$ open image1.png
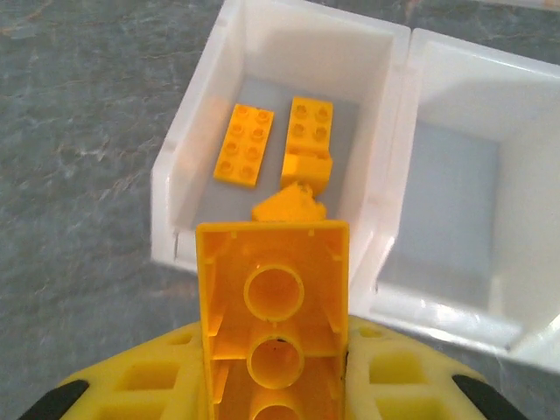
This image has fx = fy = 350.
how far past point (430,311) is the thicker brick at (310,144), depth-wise Around 1.9 inches
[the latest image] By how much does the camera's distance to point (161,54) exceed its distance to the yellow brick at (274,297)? Around 8.6 inches
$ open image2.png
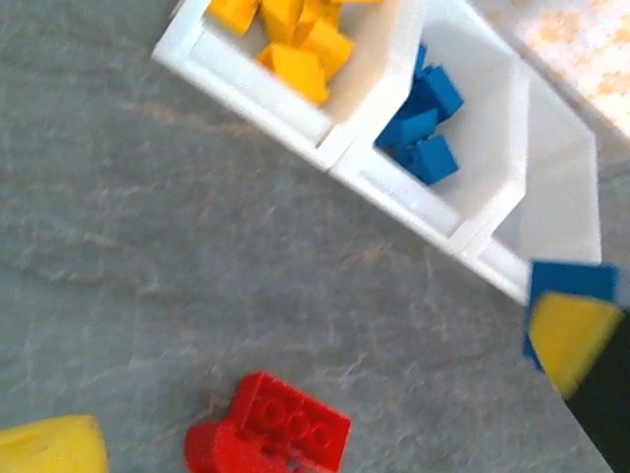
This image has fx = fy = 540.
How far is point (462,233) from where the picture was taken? Around 15.1 inches
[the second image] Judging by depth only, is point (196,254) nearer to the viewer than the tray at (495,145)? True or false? True
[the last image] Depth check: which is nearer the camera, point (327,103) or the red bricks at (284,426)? The red bricks at (284,426)
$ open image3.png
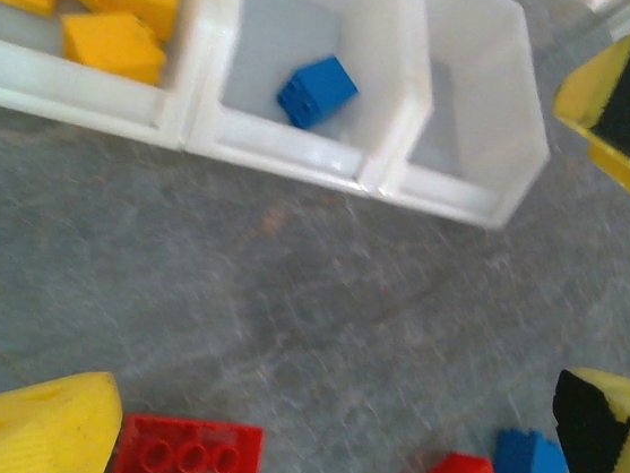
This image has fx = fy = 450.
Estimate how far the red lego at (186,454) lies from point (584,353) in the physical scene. Around 13.8 inches
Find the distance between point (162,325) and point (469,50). Around 13.2 inches
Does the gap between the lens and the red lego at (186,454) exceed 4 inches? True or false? True
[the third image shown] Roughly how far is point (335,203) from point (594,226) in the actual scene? Around 12.5 inches
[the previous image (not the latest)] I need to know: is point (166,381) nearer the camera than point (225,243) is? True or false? True
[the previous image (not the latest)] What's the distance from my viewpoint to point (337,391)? Around 13.0 inches
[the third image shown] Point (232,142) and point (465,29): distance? Around 9.6 inches
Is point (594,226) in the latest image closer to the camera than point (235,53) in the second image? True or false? False
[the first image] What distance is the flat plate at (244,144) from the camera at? Around 10.2 inches
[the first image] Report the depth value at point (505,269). Around 9.4 inches
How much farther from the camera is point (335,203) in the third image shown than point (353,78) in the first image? 2.0 inches
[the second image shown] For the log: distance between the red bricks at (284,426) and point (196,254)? Around 4.0 inches
